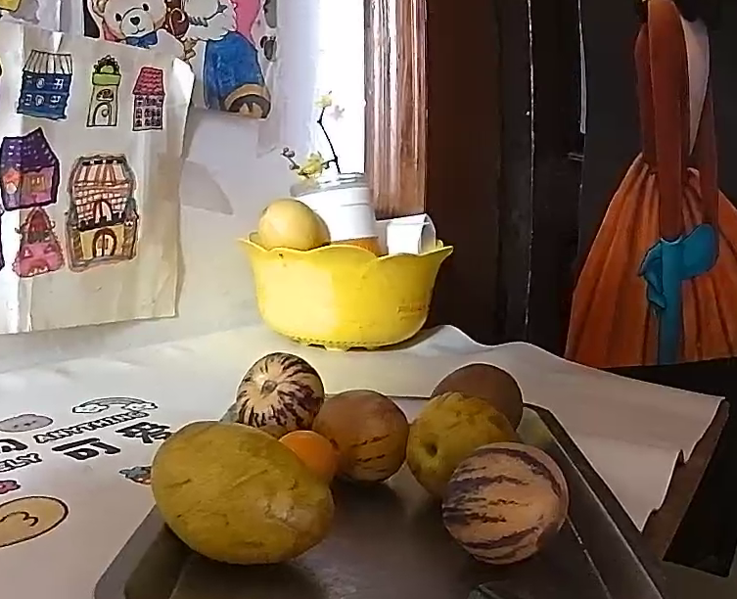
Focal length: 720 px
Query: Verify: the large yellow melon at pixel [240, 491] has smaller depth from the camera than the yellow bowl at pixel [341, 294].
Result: yes
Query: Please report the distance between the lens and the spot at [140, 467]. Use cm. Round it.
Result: ~37 centimeters
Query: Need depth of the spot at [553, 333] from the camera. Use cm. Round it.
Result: ~103 centimeters
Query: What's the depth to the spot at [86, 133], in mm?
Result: ~587 millimeters
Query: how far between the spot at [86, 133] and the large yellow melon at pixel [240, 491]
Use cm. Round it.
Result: ~44 centimeters
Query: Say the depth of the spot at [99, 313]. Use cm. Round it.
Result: ~61 centimeters
